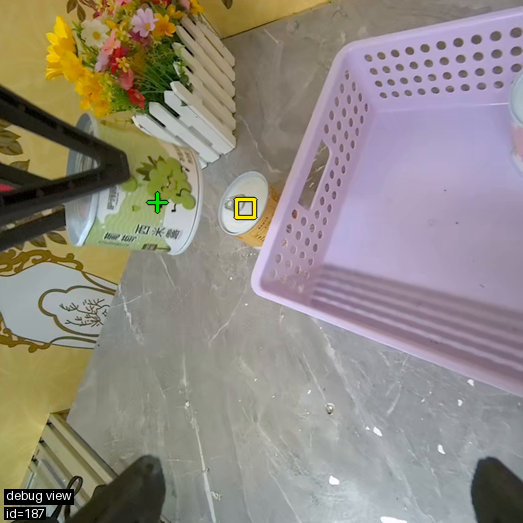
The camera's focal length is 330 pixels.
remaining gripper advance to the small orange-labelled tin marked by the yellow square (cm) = 31.4
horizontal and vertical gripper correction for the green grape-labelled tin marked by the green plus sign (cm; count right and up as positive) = -9.9, +3.7
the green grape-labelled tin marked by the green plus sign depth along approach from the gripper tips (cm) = 14.7
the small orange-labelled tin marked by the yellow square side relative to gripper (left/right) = left
